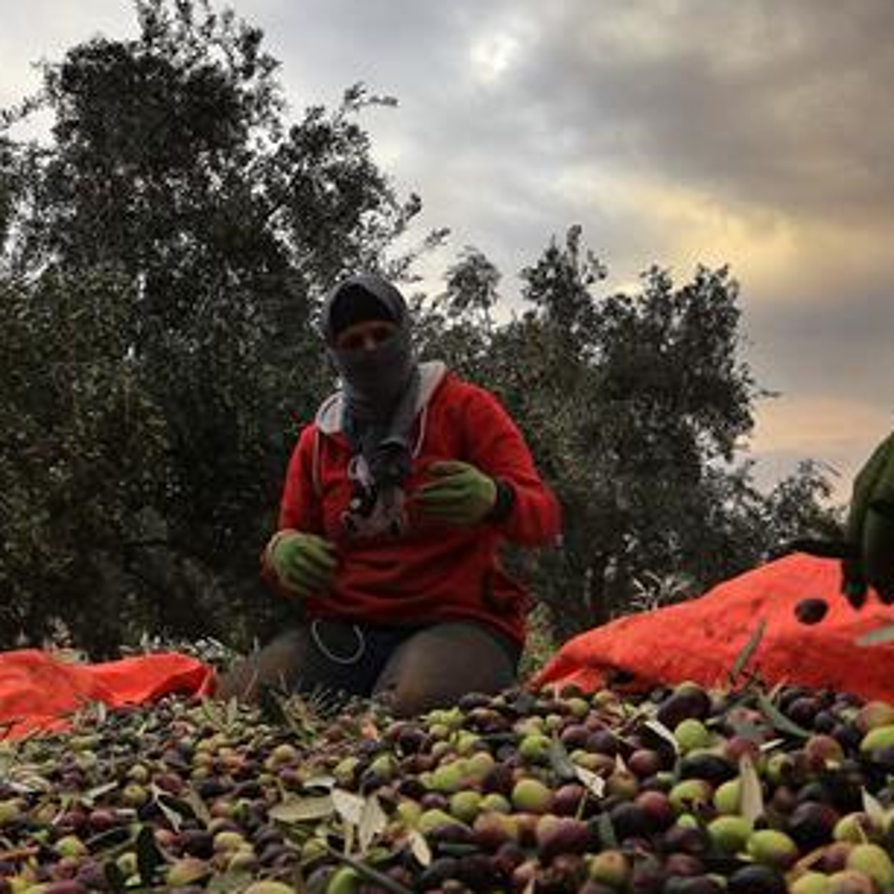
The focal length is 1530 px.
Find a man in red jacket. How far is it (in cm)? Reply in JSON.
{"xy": [401, 527], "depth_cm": 284.4}
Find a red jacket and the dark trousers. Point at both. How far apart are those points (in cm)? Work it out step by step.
Red jacket: pixel (419, 544), depth: about 289.1 cm
Dark trousers: pixel (381, 664), depth: about 283.6 cm
Gap across the image: about 22.8 cm
Depth gap = 289.1 - 283.6 = 5.5 cm
Distance = sqrt(gap across the image^2 + depth gap^2) = sqrt(22.8^2 + 5.5^2) = 23.5 cm
